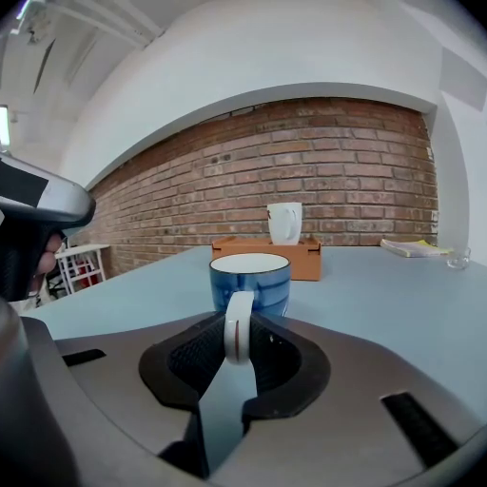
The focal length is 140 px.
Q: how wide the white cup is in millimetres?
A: 68 mm
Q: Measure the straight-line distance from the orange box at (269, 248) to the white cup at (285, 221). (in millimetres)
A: 64 mm
